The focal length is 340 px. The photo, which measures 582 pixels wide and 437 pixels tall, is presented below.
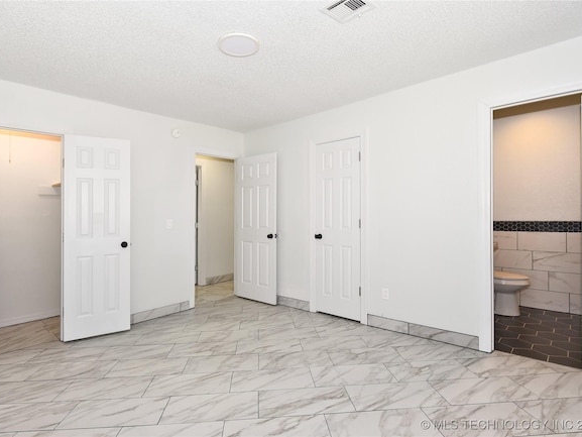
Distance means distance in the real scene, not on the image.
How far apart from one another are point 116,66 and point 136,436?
2793 mm

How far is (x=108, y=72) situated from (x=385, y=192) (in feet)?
9.59

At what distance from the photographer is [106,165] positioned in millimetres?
3578

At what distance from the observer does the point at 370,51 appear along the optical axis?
2705 millimetres

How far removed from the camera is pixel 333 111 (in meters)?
4.13

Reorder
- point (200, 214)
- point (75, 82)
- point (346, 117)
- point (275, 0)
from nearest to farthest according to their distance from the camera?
point (275, 0), point (75, 82), point (346, 117), point (200, 214)

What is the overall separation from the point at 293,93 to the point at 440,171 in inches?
66.5

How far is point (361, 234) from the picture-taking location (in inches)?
151

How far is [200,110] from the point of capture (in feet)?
13.4

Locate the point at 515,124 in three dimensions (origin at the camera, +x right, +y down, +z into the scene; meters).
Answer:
(3.09, -1.29, 4.70)

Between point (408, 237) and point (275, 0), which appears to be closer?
point (275, 0)

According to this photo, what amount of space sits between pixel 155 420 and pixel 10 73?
3152mm

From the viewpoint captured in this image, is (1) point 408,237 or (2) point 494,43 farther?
(1) point 408,237

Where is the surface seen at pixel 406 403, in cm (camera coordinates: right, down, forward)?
(76, 121, 223)

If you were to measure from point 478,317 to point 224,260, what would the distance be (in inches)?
176

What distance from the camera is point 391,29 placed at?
7.82 ft

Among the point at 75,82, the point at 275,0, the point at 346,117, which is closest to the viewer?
the point at 275,0

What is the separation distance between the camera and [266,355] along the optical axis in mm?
2997

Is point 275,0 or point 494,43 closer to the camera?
point 275,0

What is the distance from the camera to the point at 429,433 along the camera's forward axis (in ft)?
6.31

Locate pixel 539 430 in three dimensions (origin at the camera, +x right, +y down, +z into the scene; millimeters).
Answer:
(1409, 1205, 1949)

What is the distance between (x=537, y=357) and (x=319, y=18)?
3.23m

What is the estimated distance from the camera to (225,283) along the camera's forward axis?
626 centimetres
